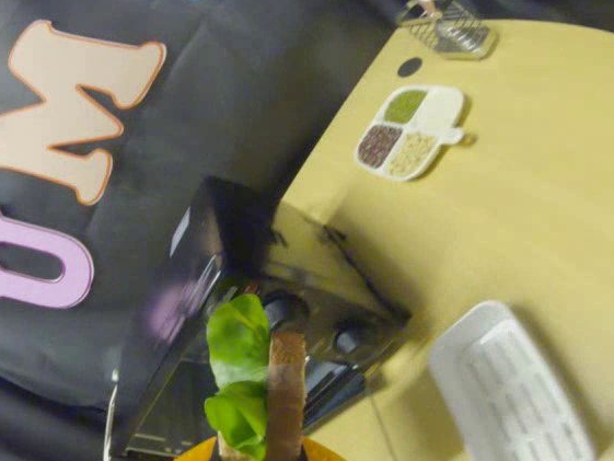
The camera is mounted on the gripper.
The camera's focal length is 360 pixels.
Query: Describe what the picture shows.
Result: A gripper holds something with green leaves and a brown strip in front of a black toaster oven, beside a yellow table with a white basket-like tray and a divided dish of beans or grains, with big letters on a dark backdrop.
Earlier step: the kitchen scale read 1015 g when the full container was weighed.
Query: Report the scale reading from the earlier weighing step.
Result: 1015 g
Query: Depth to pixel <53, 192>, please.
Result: 23.5 inches
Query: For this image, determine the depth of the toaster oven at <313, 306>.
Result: 9.6 inches
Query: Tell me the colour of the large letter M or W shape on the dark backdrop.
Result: It is a pale peach colour with an orange edge.
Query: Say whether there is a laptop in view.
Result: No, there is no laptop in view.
